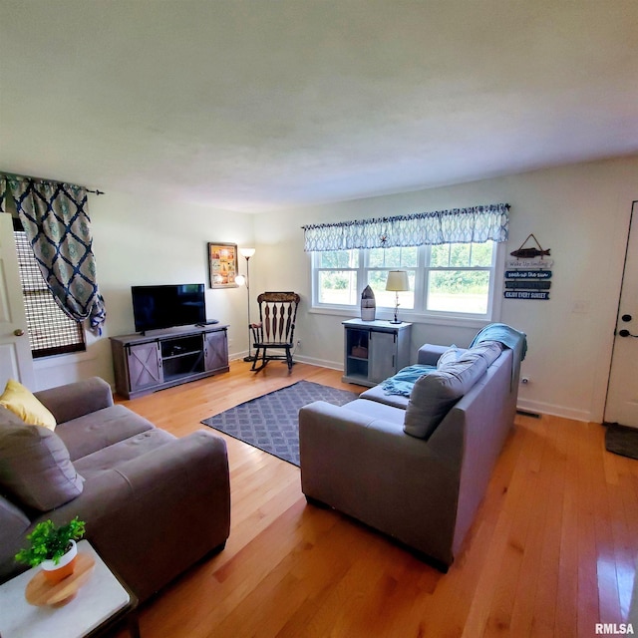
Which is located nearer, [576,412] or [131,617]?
[131,617]

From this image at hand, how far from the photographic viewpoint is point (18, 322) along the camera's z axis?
2863mm

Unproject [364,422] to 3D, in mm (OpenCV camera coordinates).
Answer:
(245, 558, 1775)

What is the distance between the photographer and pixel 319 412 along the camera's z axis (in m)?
1.91

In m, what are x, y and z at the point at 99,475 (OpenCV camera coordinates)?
(-0.91, 0.65, 1.36)

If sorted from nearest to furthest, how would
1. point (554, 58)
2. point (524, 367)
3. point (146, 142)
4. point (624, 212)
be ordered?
1. point (554, 58)
2. point (146, 142)
3. point (624, 212)
4. point (524, 367)

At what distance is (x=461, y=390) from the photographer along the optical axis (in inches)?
61.7

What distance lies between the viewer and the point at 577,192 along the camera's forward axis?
2.91m

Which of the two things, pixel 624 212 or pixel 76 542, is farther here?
pixel 624 212

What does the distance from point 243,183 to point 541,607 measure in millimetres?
3757

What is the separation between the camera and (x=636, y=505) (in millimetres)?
1991

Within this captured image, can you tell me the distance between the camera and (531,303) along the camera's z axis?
3.23m

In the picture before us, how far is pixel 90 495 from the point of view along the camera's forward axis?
48.7 inches

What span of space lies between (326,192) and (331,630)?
3767mm

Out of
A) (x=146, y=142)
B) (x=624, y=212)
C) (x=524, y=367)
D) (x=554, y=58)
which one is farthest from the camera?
(x=524, y=367)

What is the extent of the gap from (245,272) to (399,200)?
8.48 feet

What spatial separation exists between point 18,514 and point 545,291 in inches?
153

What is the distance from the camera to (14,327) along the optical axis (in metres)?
2.84

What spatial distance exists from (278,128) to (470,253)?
97.1 inches

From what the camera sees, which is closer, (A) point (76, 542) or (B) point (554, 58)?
(A) point (76, 542)

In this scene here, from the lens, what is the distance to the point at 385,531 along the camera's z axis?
1.74 meters

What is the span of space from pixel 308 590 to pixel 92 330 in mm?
3421

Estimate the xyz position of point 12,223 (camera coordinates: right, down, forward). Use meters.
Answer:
(-2.70, -0.84, 2.89)
